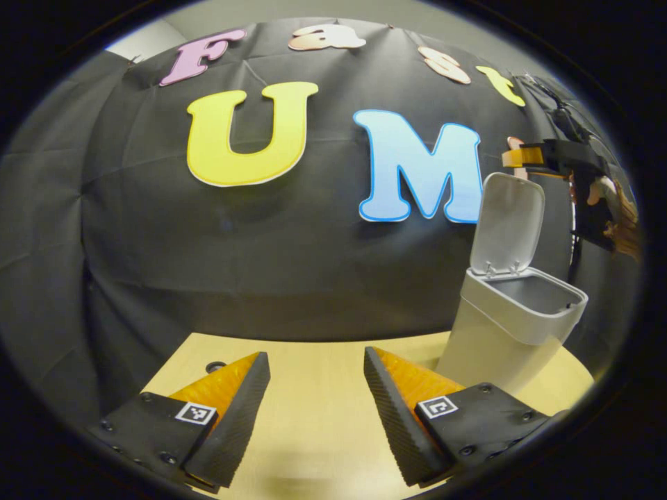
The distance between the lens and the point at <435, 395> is 73 mm.
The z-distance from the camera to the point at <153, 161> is 399 mm.
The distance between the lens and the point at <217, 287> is 499 mm.
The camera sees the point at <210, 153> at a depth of 410 mm.
